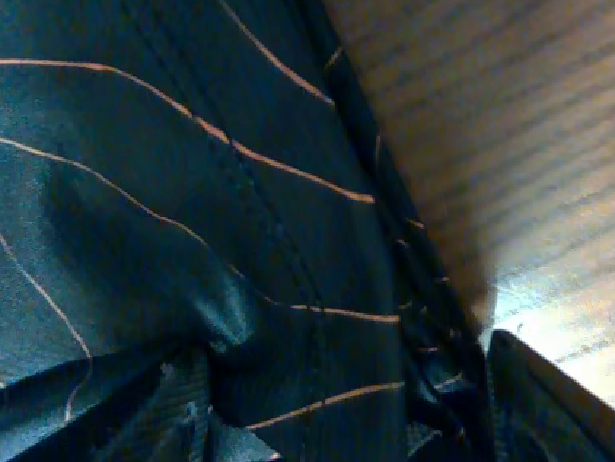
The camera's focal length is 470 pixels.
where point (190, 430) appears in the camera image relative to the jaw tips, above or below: below
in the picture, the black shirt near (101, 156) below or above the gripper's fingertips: above
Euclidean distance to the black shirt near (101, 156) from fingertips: 60 millimeters
